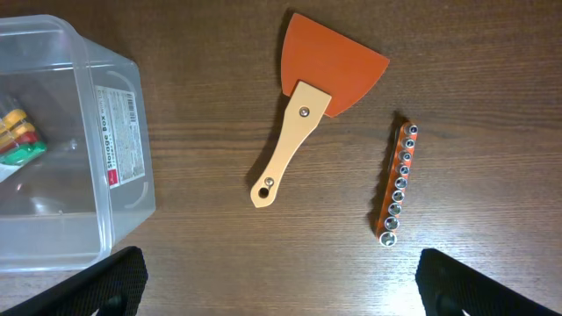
* **point (518, 64) camera depth:** 26.6 centimeters.
* **point (277, 127) depth (from camera):** 29.1 centimeters.
* **point (15, 72) distance to camera:** 30.5 centimeters.
* **point (419, 46) to point (344, 53) straight line:** 7.4 centimeters.
